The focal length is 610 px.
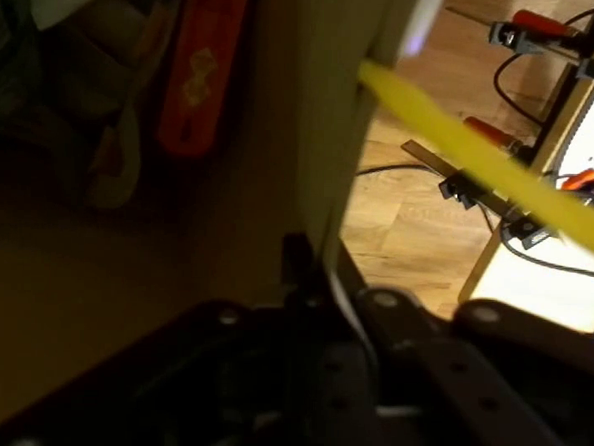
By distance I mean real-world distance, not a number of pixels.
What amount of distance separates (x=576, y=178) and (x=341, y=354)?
2.085 ft

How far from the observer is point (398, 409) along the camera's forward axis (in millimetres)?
105

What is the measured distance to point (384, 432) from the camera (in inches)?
3.69

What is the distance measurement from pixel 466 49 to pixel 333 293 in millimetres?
1463

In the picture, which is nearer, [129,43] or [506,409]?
[506,409]

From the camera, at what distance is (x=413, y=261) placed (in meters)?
1.814

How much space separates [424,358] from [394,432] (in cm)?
1.5

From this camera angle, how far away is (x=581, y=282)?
764 millimetres

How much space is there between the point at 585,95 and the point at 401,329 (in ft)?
1.936

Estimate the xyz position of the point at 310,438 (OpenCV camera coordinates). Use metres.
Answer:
(0.002, 0.028, 0.082)

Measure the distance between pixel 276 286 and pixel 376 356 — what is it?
0.140 ft

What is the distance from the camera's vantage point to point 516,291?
2.422ft

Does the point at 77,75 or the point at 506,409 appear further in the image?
the point at 77,75

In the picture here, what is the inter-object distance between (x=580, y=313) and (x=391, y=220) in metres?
0.925

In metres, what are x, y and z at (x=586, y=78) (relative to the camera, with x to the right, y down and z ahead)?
(0.272, -0.138, 0.628)

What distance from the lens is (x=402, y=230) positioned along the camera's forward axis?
173.9cm

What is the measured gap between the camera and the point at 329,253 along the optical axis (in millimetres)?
138

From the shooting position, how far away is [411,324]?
0.412 feet

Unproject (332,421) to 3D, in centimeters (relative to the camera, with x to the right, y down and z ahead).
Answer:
(0.5, 2.8, 8.7)

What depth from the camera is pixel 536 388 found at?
0.121 metres

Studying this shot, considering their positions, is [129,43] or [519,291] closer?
[129,43]

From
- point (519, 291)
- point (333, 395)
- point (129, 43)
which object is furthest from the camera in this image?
point (519, 291)

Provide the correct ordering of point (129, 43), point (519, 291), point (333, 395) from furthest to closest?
point (519, 291), point (129, 43), point (333, 395)
